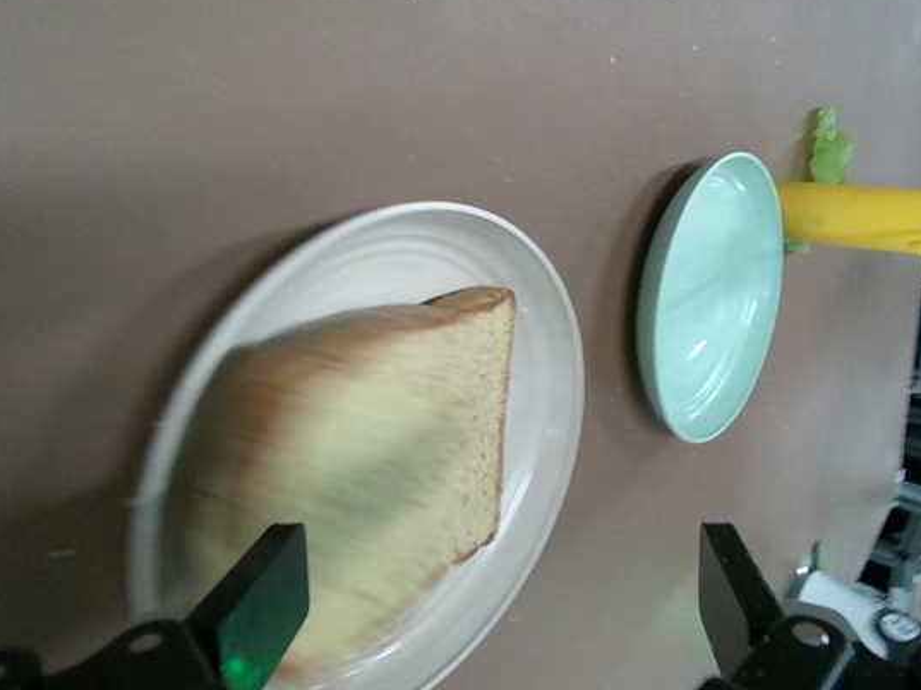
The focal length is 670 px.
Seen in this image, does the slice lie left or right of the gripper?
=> left
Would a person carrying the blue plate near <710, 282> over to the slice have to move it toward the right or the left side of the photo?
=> left
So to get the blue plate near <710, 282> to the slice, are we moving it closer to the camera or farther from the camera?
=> closer
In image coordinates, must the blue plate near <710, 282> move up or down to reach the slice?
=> down
